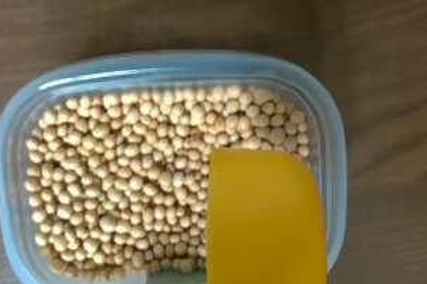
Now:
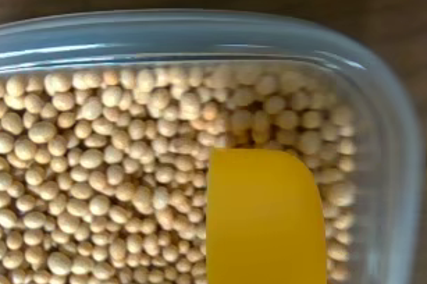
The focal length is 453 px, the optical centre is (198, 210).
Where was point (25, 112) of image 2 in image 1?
[90, 118]
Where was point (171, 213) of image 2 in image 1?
[185, 191]
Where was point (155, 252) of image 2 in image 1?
[173, 221]
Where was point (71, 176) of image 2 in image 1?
[118, 161]
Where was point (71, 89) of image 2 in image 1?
[120, 104]
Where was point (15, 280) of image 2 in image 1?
[78, 234]
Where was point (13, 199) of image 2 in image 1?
[79, 177]
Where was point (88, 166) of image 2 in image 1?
[129, 155]
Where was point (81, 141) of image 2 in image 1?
[125, 138]
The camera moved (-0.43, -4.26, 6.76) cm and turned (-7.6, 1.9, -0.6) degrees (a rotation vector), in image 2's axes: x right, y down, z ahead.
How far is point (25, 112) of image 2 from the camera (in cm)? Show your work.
In image 1: (90, 118)
Lens distortion: small
Corrected for the turn = (90, 118) rotated by (7.6, -1.9, 0.6) degrees = (71, 51)
Shift in y = 51 - 112 = -61 px
Pixels from centre = 51 - 210 = -159 px
Depth = (focal length * move down - pixels from centre * move ahead) / shift = (453 * (-4.26) - (-159) * 6.76) / (-61) = (-1929.78 - (-1074.84)) / (-61) = -854.94 / (-61) = 14.0 cm
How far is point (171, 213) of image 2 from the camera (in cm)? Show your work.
In image 1: (185, 191)
Lens distortion: small
Corrected for the turn = (185, 191) rotated by (7.6, -1.9, 0.6) degrees = (170, 130)
Shift in y = 130 - 213 = -83 px
Pixels from centre = 130 - 210 = -80 px
Depth = (focal length * move down - pixels from centre * move ahead) / shift = (453 * (-4.26) - (-80) * 6.76) / (-83) = (-1929.78 - (-540.8)) / (-83) = -1388.98 / (-83) = 16.7 cm
